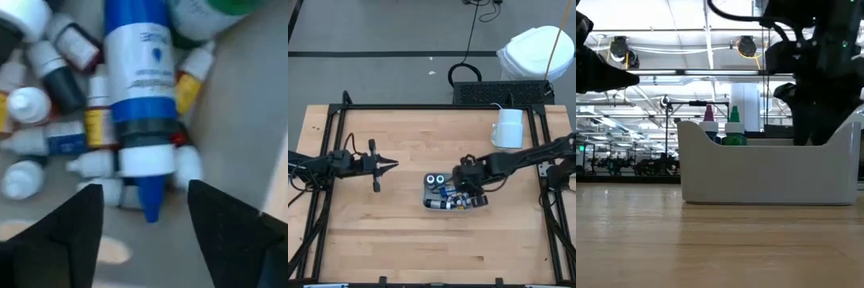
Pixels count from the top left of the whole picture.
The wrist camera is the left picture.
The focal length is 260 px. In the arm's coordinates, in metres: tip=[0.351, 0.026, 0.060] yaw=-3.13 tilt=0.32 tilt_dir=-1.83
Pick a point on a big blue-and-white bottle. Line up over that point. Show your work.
Big blue-and-white bottle: at (138, 95)
Where the gripper would land: (139, 178)
Error right in the image ≈ -0.001 m
Error up in the image ≈ 0.042 m
Image right, in the arm's axes = (cos(yaw), sin(yaw)) = (cos(-3.13), sin(-3.13)) = (-1.000, -0.012)
Image up, in the arm's axes = (-sin(yaw), cos(yaw)) = (0.012, -1.000)
Move = error right × image right + error up × image up = -0.001 × (-1.000, -0.012) + 0.042 × (0.012, -1.000) = (0.002, -0.042) m
New position = tip + move = (0.351, 0.026) + (0.002, -0.042) = (0.353, -0.016) m
Length of the move = √(0.002² + (-0.042)²) = 0.042 m
Already lined up (within 0.02 m)? 0.042 ≥ 0.02, so no
